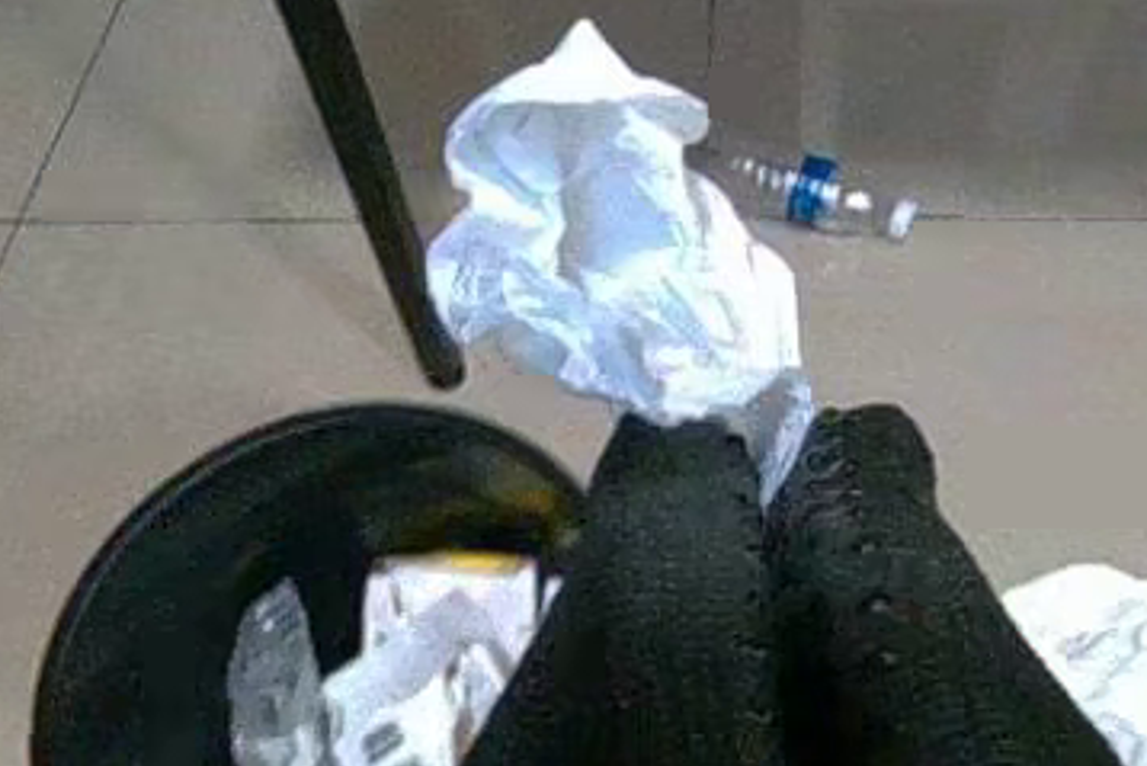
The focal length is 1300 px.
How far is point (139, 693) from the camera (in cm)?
57.9
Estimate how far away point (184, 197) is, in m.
1.013
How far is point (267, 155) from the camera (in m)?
1.032
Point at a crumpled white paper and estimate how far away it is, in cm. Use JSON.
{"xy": [597, 248], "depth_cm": 8.7}
